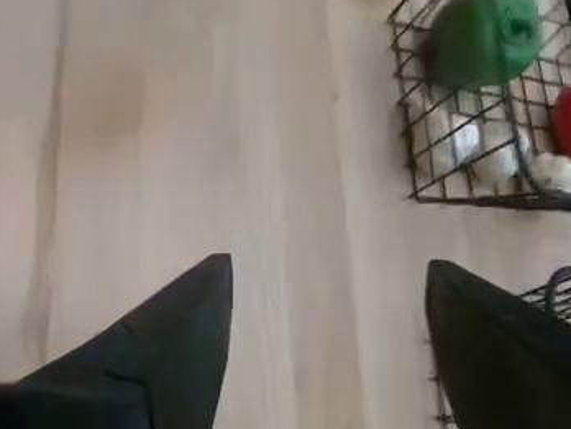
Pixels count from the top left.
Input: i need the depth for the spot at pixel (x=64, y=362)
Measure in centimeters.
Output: About 6.4 centimeters.
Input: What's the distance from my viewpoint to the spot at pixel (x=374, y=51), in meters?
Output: Looks like 0.421 meters.
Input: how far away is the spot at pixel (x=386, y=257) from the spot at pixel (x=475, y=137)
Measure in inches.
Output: Straight line: 4.3 inches.
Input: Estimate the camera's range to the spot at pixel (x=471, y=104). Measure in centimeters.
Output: It's roughly 45.3 centimeters from the lens.
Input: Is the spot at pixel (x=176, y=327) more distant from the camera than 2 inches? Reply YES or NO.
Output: YES
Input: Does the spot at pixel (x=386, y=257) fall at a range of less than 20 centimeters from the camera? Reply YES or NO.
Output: NO
